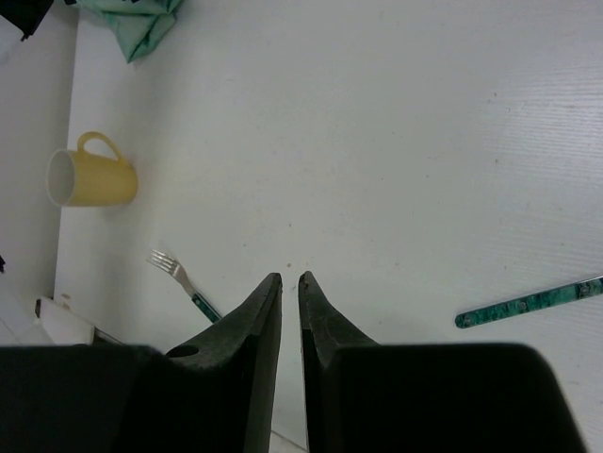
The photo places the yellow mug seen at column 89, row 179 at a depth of 50.6 cm.
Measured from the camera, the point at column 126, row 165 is 57.0 cm away.
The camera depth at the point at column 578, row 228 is 28.8 cm.
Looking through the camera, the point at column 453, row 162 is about 33.7 cm away.
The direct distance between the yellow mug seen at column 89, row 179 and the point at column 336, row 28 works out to 37.6 cm.
